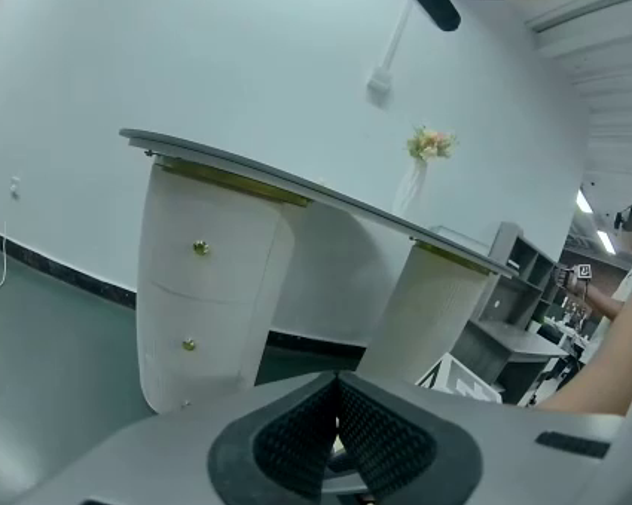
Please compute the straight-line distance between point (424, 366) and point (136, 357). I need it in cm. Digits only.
105.9
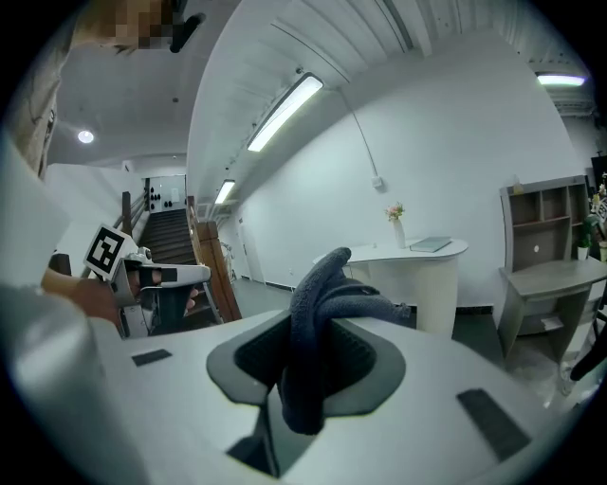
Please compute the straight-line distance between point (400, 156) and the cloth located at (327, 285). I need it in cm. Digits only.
145.8
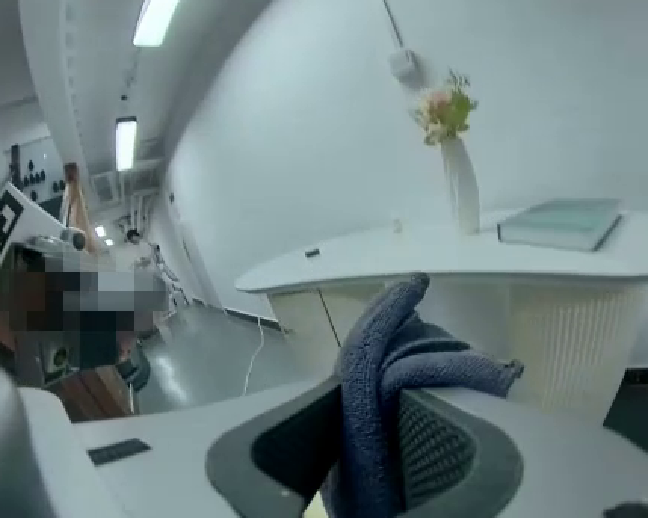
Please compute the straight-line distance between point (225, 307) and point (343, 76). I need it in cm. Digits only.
279.2
